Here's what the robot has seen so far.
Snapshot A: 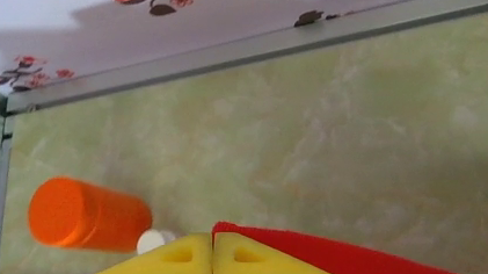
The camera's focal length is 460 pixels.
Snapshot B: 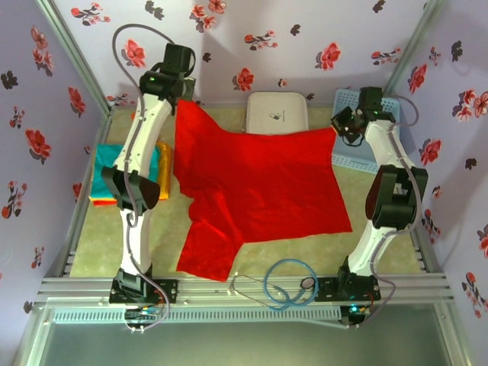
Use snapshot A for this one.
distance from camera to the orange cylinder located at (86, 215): 33.3 centimeters
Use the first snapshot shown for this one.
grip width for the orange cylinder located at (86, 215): 4.8 centimeters
